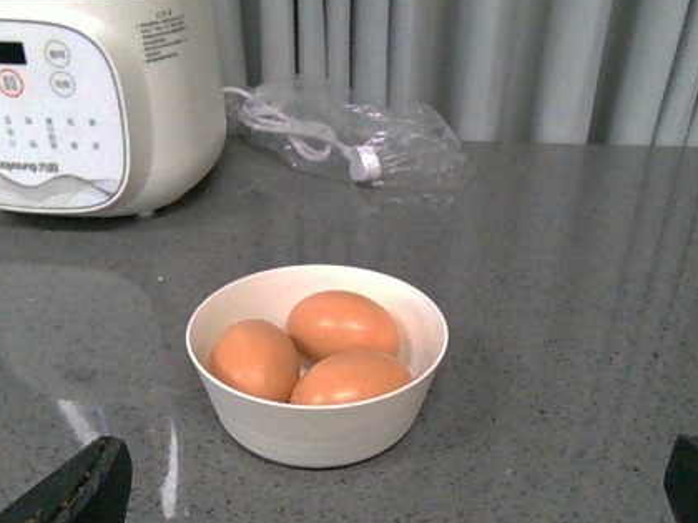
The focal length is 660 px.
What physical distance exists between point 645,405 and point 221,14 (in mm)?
537

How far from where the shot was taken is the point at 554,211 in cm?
55.1

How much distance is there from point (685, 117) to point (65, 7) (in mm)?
606

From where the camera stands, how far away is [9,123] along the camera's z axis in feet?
1.469

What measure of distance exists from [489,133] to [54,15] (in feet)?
1.509

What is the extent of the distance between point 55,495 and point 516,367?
30.1 centimetres

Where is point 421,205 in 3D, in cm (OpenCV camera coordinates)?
(6.0, -4.6, 55.6)

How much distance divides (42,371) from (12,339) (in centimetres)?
4.2

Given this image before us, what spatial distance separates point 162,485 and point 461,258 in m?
0.271

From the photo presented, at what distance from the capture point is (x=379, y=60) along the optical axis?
0.689 metres

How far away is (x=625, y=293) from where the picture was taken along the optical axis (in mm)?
428

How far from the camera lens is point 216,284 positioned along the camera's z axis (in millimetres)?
426

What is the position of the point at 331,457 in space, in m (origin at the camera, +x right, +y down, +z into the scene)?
(-0.007, 0.082, 0.273)

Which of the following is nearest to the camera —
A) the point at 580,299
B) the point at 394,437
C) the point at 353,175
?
the point at 394,437

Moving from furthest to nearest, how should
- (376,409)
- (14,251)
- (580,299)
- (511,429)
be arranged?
(14,251) → (580,299) → (511,429) → (376,409)

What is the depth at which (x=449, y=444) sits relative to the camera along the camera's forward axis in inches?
11.70

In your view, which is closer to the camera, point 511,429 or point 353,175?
point 511,429

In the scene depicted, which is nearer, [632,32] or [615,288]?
[615,288]

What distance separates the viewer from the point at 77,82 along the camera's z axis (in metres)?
0.433

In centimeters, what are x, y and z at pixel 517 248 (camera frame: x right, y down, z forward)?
(12.3, -0.9, 48.8)

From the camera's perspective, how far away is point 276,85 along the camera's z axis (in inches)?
27.10

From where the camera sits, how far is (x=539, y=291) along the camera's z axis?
1.405 ft

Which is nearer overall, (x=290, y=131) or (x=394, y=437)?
(x=394, y=437)
